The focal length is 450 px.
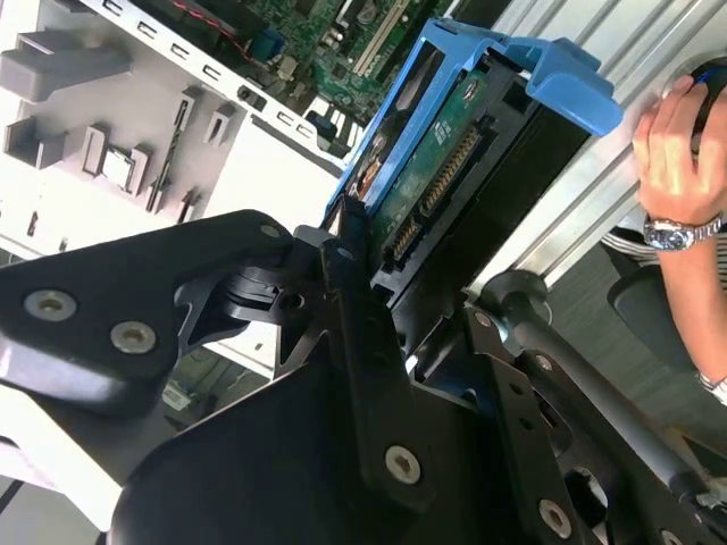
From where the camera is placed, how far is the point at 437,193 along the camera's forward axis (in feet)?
0.390

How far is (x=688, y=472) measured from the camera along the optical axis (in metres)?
0.421

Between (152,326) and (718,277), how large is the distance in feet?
2.098

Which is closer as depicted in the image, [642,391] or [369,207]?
[369,207]

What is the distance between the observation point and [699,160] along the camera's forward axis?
40.4 centimetres

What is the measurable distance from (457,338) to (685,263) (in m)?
0.520

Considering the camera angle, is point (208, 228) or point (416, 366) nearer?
point (208, 228)

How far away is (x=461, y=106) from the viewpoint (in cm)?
12.2

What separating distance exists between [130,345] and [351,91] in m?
0.414

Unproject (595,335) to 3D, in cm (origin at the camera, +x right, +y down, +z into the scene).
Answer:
(87.8, 24.4, 167.7)

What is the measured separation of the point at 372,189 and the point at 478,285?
0.433 m

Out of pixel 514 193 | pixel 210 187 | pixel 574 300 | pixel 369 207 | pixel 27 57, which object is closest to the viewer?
pixel 514 193

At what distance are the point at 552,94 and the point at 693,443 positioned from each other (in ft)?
7.802

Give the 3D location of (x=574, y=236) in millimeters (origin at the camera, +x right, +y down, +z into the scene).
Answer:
(250, -40, 528)

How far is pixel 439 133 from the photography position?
0.130 m

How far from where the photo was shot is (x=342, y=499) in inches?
2.46

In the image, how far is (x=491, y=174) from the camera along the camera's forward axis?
112mm

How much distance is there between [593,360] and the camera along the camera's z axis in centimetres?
174.2

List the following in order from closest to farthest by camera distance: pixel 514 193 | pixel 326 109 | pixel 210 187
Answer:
pixel 514 193 → pixel 326 109 → pixel 210 187

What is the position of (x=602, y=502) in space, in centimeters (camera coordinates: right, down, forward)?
(4.9, 4.7, 9.1)

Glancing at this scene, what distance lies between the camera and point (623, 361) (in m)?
1.742

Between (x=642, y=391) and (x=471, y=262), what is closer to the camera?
(x=471, y=262)

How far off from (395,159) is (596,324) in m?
1.743
